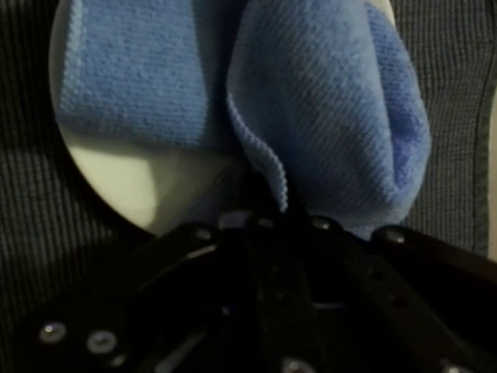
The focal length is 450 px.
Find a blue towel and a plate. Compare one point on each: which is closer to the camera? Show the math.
Blue towel: at (237, 58), depth ≈ 14.3 cm
Plate: at (150, 180), depth ≈ 17.6 cm
Depths: 14.3 < 17.6
Closer to the camera: blue towel
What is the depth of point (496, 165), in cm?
22.8
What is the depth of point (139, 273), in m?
0.102
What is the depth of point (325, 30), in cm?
12.8
